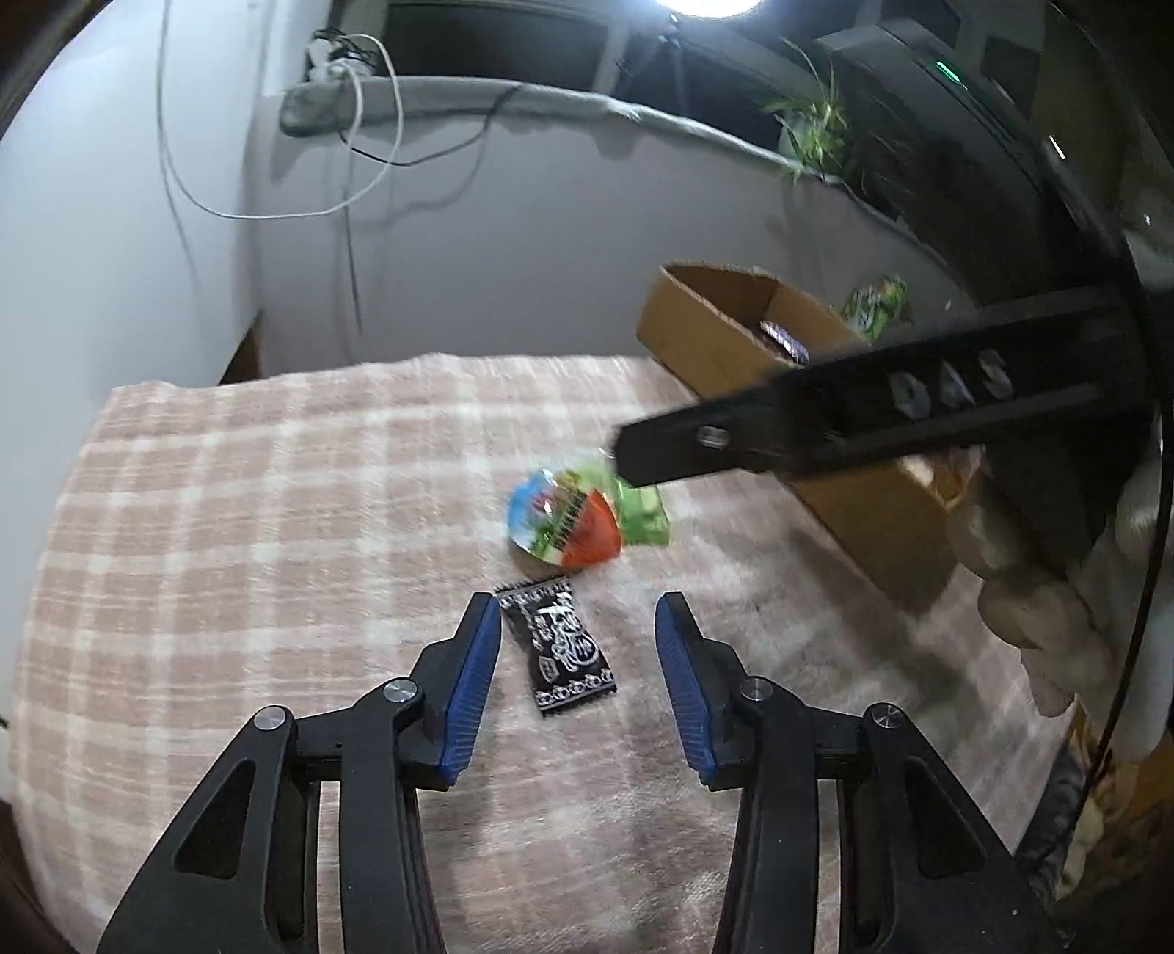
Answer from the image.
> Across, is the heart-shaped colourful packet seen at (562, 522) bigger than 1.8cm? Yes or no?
Yes.
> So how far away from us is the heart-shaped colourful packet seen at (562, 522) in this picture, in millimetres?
About 169mm.
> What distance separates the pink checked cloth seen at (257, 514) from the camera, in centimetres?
About 15.4cm.
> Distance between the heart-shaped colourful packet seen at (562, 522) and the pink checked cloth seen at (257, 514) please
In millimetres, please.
About 128mm.
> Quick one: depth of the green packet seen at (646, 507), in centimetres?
About 19.8cm.
